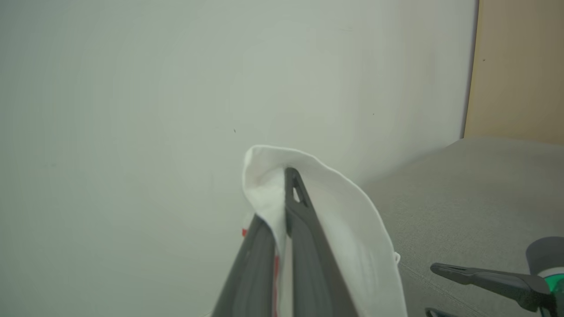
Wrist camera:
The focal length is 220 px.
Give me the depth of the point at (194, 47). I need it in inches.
About 18.0in.

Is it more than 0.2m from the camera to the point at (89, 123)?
Yes.

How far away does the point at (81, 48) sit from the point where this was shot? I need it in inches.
About 14.1in.

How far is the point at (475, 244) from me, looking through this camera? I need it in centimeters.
About 42.7cm.

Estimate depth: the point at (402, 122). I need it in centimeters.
About 95.9cm.

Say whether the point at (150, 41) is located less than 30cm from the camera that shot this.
No.

